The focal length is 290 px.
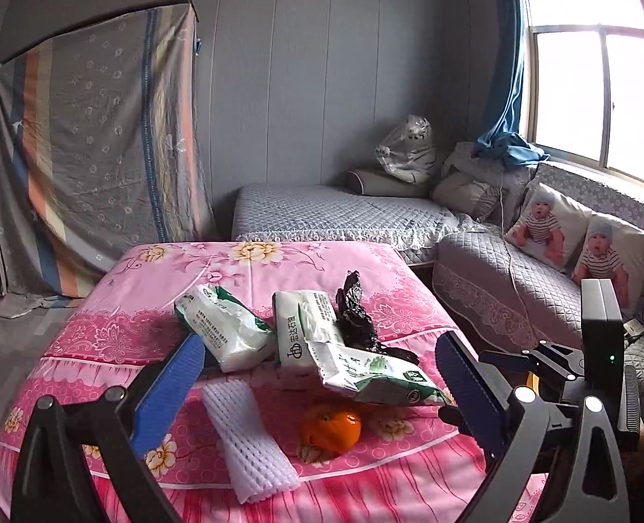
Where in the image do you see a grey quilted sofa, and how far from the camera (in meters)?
(508, 284), 0.894 meters

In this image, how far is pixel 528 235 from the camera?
1141 mm

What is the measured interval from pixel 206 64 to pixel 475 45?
2278 mm

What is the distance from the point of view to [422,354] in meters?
0.385

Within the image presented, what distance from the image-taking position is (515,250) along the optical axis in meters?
1.146

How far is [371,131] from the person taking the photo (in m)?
1.994

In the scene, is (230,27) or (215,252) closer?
(215,252)

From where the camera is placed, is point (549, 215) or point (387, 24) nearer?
point (549, 215)

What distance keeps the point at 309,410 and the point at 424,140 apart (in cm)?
201.0

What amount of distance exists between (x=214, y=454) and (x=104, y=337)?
11.07 inches

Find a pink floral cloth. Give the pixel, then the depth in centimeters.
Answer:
[396, 476], 22.0 centimeters

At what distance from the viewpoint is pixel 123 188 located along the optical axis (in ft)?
3.958

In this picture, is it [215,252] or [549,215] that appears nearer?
[215,252]

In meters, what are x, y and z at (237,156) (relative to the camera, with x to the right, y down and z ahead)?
(-0.576, -0.714, 1.814)

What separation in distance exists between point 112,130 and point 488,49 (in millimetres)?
2823

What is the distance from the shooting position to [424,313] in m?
0.478

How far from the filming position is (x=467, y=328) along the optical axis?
117.4 cm

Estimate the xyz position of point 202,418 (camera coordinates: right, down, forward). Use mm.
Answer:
(-135, 181, 273)

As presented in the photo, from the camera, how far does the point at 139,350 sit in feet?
1.161
